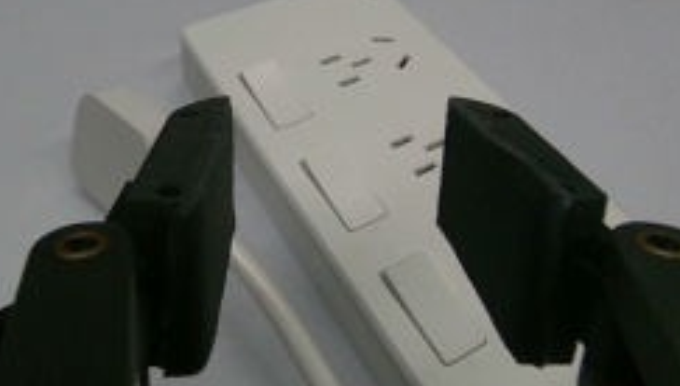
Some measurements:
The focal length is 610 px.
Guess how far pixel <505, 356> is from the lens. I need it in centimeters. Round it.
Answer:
16cm
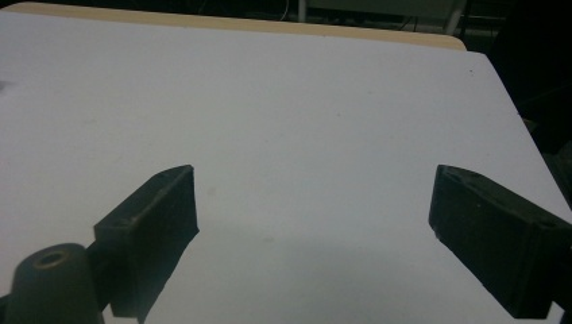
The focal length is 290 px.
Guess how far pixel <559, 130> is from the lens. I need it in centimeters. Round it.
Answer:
87cm
